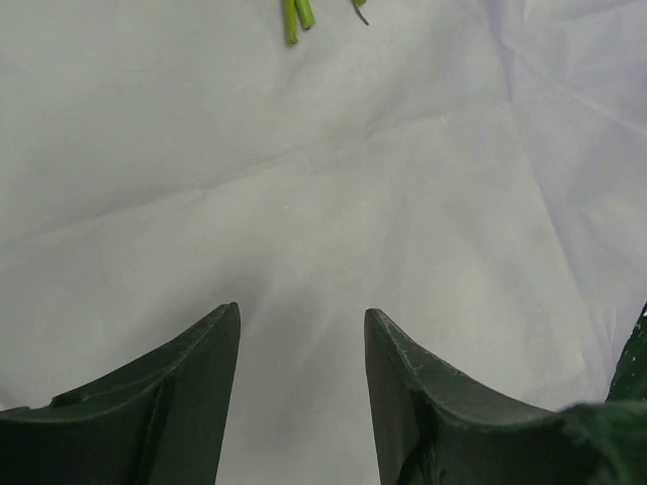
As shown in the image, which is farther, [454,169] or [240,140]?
[454,169]

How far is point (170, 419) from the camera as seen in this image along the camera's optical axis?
0.08 metres

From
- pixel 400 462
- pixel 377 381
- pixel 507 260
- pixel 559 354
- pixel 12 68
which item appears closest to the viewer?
pixel 400 462

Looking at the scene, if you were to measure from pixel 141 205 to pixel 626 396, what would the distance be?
341 mm

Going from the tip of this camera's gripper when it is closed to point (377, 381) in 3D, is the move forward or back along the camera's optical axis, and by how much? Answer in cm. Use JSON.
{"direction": "back", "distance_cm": 3.3}

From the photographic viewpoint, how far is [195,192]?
0.18 m

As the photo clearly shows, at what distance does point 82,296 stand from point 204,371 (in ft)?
0.34

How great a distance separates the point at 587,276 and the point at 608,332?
50 mm

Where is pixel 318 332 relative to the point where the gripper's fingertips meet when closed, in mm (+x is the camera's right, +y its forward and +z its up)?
(5, 70, -20)

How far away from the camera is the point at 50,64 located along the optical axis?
0.16 meters

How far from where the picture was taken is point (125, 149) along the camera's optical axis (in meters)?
0.17

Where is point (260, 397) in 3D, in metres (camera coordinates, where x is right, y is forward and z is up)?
(-0.031, 0.215, -0.077)

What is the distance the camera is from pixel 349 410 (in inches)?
9.23

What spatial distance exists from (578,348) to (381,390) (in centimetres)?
23.5

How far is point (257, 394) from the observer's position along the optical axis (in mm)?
214

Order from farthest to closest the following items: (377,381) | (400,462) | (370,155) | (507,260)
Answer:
(507,260) → (370,155) → (377,381) → (400,462)

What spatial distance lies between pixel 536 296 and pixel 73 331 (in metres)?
0.25

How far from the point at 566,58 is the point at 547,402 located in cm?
21.2

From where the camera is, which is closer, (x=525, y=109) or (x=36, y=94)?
(x=36, y=94)

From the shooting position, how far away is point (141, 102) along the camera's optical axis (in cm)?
16.9

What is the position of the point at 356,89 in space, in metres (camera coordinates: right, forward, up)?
(0.015, 0.195, 0.068)

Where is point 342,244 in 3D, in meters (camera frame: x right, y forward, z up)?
(0.009, 0.211, -0.001)

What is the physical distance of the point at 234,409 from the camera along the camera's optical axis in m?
0.21

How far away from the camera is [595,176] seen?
0.25 metres

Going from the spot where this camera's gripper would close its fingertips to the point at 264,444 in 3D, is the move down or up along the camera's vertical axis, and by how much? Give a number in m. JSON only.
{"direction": "down", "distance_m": 0.078}

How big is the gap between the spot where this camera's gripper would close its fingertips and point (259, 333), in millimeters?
66

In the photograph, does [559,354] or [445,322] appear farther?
[559,354]
